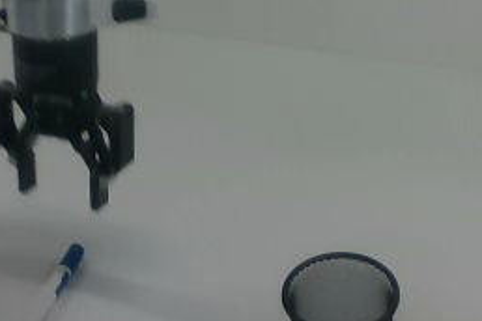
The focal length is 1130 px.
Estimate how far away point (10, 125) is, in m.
1.05
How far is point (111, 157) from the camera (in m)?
0.99
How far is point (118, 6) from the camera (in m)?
0.95
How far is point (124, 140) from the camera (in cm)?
98.6
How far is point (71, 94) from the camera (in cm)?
96.9
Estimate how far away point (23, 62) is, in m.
0.96
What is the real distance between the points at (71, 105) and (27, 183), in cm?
10.9
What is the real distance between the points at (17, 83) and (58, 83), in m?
0.04
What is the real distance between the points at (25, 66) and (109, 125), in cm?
8.8
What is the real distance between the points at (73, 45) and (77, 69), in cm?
2.3
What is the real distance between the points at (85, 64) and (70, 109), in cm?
4.7
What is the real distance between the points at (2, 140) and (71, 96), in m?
0.10
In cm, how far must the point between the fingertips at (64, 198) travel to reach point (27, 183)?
3.8
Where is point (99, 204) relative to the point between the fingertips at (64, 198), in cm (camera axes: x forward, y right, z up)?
-2.8, 3.4, -0.2
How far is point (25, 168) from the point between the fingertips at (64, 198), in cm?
4.5
